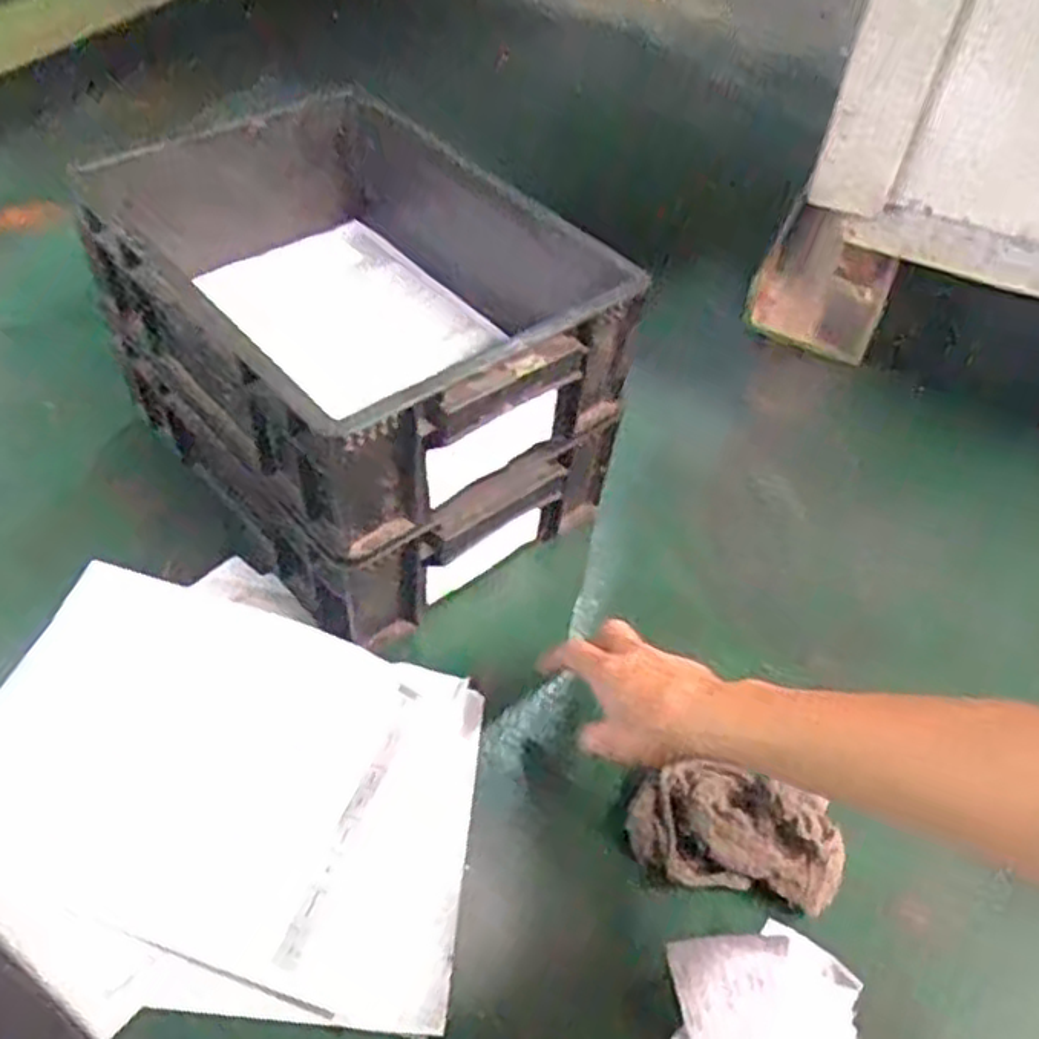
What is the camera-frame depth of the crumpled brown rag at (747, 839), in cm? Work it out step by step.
Opposite edges: (626, 808), (845, 858)
Actual span across the line of sight ≈ 13.6 cm
Span in the image = sqrt((845 - 626)^2 + (858 - 808)^2) = 225 px
Focal length ≈ 940 px
Depth = focal length * actual span / span in the image = 940 * 13.6 / 225 = 56.8 cm
